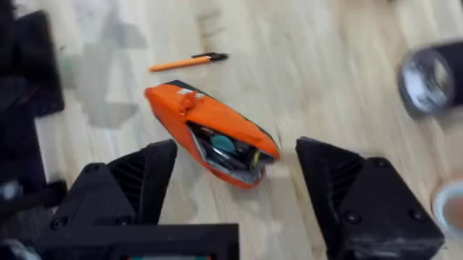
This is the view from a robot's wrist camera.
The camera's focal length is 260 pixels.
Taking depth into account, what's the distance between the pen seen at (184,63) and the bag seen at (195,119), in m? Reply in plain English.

The real-world distance between the pen seen at (184,63) and the bag seen at (195,119) is approximately 0.145 m.

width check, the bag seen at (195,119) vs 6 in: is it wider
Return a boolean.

false

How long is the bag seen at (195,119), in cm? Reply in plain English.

The physical length of the bag seen at (195,119) comes to roughly 22.2 cm.

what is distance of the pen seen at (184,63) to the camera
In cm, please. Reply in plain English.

The pen seen at (184,63) lies at roughly 46.3 cm from the camera.

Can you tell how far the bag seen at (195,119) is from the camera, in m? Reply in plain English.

The distance between the lens and the bag seen at (195,119) is 0.365 m.

